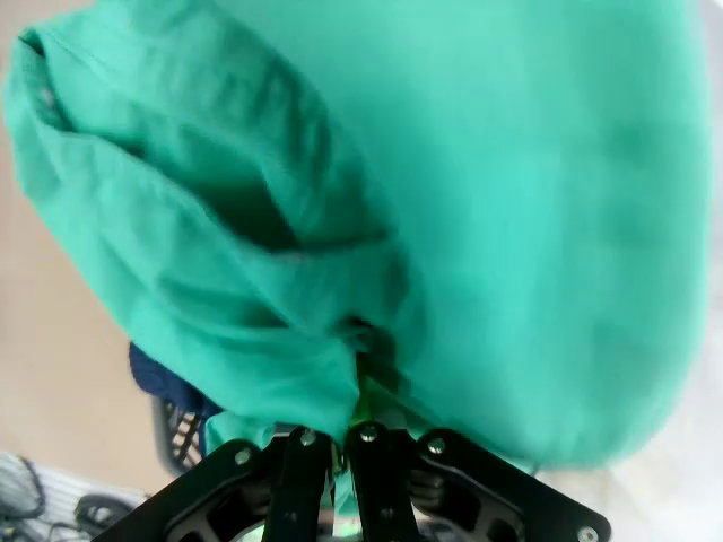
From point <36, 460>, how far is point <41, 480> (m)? 0.312 meters
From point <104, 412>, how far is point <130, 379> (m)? 0.060 meters
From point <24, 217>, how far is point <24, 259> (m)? 0.038 meters
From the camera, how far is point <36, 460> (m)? 0.349 meters
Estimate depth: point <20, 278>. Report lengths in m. 0.281 meters
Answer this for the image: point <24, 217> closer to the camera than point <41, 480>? yep
